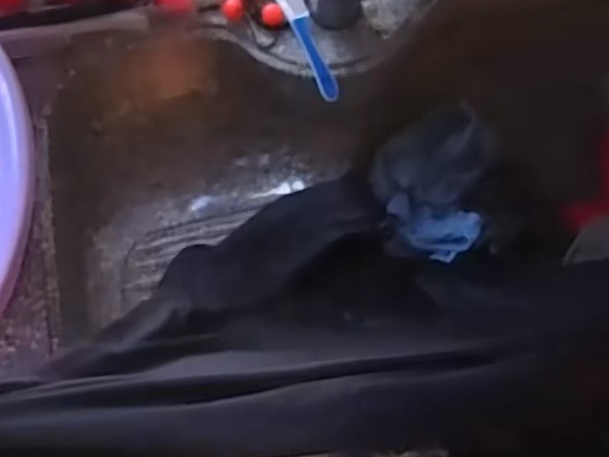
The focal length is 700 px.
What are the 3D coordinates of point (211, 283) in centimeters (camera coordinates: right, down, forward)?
(-7.8, 4.2, 59.5)

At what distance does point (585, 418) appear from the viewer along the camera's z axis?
0.720m

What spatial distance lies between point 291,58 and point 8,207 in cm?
30.6

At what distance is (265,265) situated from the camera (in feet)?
2.068

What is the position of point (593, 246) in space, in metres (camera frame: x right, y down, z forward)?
(0.308, 0.014, 0.764)

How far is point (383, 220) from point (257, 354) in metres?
0.181

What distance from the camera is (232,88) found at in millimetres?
764

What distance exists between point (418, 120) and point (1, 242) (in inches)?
18.57

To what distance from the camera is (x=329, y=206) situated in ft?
2.167

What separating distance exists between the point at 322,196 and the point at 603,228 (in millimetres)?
328

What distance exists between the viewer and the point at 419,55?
0.739m

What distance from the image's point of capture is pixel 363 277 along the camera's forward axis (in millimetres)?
655

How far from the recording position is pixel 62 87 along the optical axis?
0.659 meters

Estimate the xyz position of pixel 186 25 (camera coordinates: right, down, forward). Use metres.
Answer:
(-0.111, -0.193, 0.639)

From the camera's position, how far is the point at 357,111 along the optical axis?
727 millimetres

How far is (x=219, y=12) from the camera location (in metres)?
0.659

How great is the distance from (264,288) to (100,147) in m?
0.249
